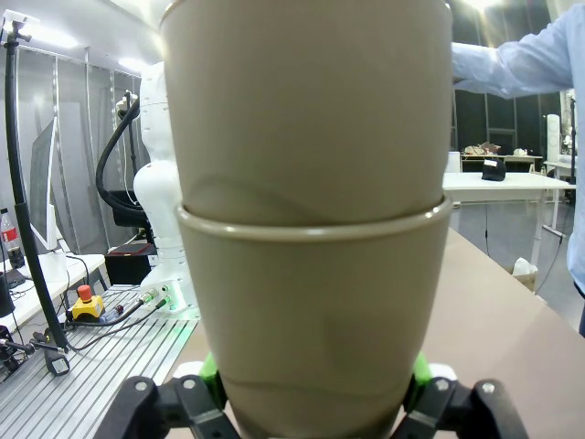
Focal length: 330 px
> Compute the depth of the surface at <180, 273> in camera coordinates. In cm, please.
The camera is 82.0 cm from the surface at <180, 273>.
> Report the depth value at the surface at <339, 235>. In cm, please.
Around 6.3 cm.
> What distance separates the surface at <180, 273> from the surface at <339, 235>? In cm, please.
Looks like 82.2 cm.
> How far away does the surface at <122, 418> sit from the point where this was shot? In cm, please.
That's 7.4 cm.
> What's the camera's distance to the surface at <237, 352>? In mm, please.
The depth is 81 mm.
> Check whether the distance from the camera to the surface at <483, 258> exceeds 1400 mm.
no
